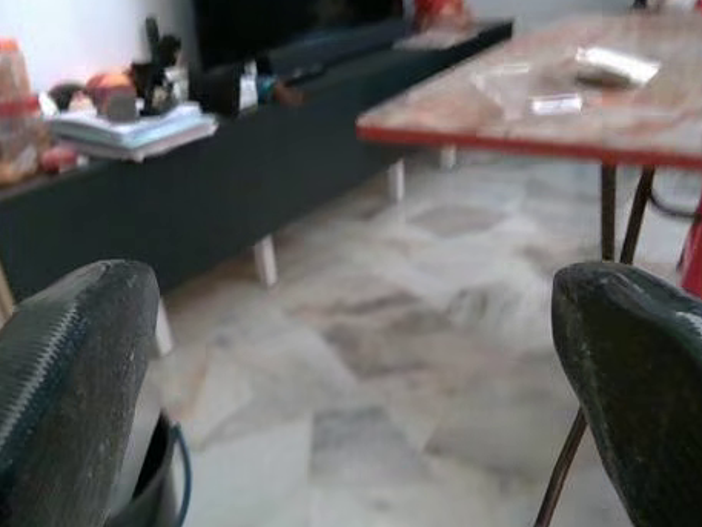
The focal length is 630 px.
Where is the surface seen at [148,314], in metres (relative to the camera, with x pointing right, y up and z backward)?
(-0.033, -0.008, -0.101)

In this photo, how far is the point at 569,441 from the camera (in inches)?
41.57

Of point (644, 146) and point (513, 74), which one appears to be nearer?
point (644, 146)

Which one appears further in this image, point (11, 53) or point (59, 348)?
point (11, 53)

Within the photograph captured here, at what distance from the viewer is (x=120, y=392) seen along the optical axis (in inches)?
3.31

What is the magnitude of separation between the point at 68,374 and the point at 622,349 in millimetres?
67

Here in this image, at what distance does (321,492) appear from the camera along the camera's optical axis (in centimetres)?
113.3

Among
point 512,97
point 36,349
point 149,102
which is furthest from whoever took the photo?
point 149,102

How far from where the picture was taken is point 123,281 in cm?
8.7

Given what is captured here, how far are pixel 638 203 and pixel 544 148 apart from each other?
31.1 cm

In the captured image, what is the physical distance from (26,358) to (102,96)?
1.287 meters

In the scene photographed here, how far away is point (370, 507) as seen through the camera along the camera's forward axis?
109.7 cm

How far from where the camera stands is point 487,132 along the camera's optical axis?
621 mm

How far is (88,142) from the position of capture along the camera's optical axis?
1.187m

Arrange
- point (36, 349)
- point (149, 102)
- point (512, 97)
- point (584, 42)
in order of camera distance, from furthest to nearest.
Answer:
point (149, 102) > point (584, 42) > point (512, 97) > point (36, 349)

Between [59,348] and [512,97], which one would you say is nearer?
[59,348]

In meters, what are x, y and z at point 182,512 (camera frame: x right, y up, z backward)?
(-0.236, -0.346, -0.873)

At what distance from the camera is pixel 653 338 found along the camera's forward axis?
77mm

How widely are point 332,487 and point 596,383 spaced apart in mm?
1118

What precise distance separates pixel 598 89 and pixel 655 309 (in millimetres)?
716

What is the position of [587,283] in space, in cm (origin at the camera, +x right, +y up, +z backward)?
(3.4, -0.3, -9.4)

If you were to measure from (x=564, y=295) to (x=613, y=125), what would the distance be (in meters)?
0.565

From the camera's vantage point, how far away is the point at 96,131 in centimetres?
116.3
